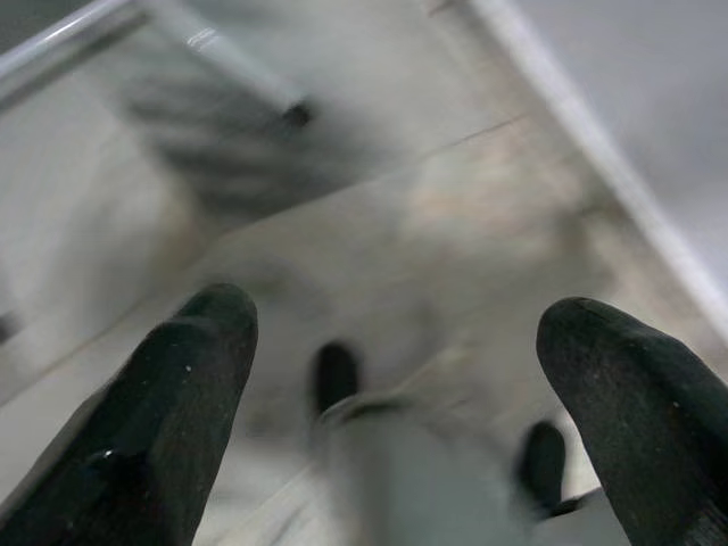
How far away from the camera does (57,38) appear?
0.582m

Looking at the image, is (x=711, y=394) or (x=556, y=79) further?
(x=556, y=79)

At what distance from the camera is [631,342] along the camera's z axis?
74 millimetres

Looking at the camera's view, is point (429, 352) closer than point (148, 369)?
No

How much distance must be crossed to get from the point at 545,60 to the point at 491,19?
0.108 m

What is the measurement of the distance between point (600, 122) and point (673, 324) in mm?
305

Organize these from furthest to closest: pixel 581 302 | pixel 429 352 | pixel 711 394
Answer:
pixel 429 352 → pixel 581 302 → pixel 711 394

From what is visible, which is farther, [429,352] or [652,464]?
[429,352]

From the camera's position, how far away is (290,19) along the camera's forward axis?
0.729m

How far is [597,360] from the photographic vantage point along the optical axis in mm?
80

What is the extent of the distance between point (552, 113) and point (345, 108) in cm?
30.7

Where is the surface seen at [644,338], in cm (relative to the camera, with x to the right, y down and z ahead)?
(4.4, 1.1, 7.4)

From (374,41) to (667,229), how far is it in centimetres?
52.2

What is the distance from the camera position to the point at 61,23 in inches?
22.44

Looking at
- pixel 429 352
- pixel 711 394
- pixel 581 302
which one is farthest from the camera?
pixel 429 352

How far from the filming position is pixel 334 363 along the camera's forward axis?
0.622 meters

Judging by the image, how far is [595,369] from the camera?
0.265ft

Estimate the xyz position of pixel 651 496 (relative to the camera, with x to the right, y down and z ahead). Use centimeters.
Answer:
(4.0, 3.2, 6.7)

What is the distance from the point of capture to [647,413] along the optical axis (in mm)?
67

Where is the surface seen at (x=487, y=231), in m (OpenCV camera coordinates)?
(0.165, -0.058, 0.664)

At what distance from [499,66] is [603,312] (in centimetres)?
70.4

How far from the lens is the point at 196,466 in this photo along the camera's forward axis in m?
0.069
